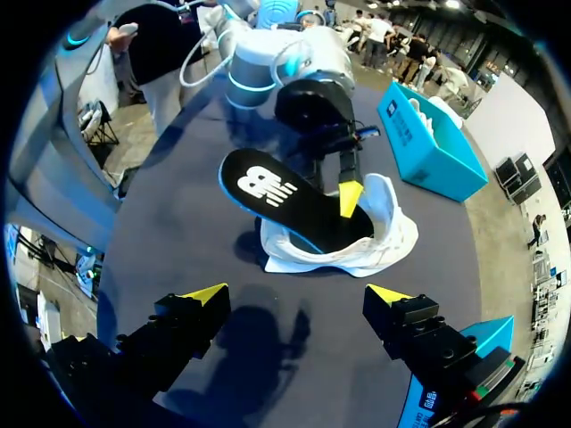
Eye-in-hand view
Are the camera and pixel [220, 96] separated by more than 0.3 meters? Write 1 for yes and 0 for no.
=> 1
I need to know which of pixel [385, 112] and pixel [181, 178] is farther from the camera.
=> Comparing pixel [385, 112] with pixel [181, 178], the object at greater depth is pixel [385, 112].
For this image, is the camera closer to pixel [194, 274] or not, when compared with pixel [426, 91]? Write 1 for yes and 0 for no.
=> 1
So how far away from us is pixel [365, 119] in this picture?
=> The camera is separated from pixel [365, 119] by 0.524 meters.
What is the Euclidean distance between pixel [426, 91] and pixel [365, 119]?
=> The real-world distance between pixel [426, 91] and pixel [365, 119] is approximately 5.264 meters.
How far does the camera sit from pixel [396, 72]?
=> The distance between the camera and pixel [396, 72] comes out to 3.326 meters.
